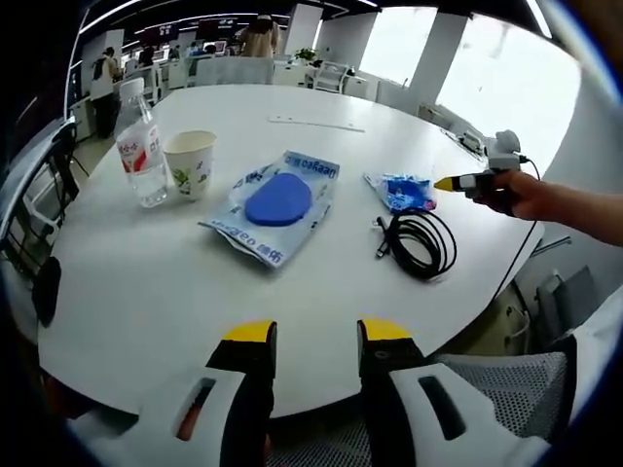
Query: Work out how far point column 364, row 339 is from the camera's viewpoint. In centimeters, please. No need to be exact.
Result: Roughly 8 cm from the viewpoint.
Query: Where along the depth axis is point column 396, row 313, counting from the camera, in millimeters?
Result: It's roughly 207 mm from the lens.
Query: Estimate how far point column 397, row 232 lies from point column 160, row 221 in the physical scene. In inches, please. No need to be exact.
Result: About 13 in.
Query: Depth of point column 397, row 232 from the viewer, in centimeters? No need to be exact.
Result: I'd estimate 27 cm.
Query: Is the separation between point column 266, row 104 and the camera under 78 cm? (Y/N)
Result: Y
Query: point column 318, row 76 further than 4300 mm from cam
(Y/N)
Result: N
